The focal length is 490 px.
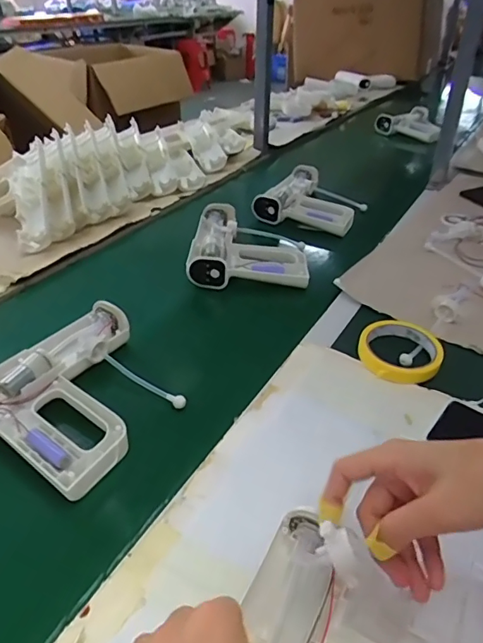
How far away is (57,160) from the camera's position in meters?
0.87

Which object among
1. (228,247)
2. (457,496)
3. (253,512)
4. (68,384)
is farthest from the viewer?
(228,247)

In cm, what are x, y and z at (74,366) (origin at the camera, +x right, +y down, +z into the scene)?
(-19.0, 5.1, 55.4)

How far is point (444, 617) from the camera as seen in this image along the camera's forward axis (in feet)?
1.12

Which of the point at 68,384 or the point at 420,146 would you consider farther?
the point at 420,146

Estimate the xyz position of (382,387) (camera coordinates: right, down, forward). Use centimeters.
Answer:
(15.6, 7.3, 54.0)

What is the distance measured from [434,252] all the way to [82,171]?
66.4 centimetres

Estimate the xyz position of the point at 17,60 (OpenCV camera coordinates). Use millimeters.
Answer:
(-731, -852, 1588)

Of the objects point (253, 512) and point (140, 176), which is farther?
point (140, 176)

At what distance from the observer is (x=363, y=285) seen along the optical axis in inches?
26.79

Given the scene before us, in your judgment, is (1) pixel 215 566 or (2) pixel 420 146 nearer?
(1) pixel 215 566

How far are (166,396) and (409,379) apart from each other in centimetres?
27.0

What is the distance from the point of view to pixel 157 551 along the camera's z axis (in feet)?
1.24

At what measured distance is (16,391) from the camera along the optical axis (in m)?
0.51

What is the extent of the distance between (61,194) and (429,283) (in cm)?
62.6

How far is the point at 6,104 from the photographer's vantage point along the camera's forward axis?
65.48 inches

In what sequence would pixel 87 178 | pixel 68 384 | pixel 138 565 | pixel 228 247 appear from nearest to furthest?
pixel 138 565
pixel 68 384
pixel 228 247
pixel 87 178

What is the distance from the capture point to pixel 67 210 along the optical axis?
838mm

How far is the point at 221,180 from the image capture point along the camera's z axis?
1.10m

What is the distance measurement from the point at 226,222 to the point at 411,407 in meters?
0.49

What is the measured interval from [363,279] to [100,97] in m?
1.81

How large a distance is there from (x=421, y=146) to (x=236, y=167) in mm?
557

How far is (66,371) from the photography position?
1.806ft
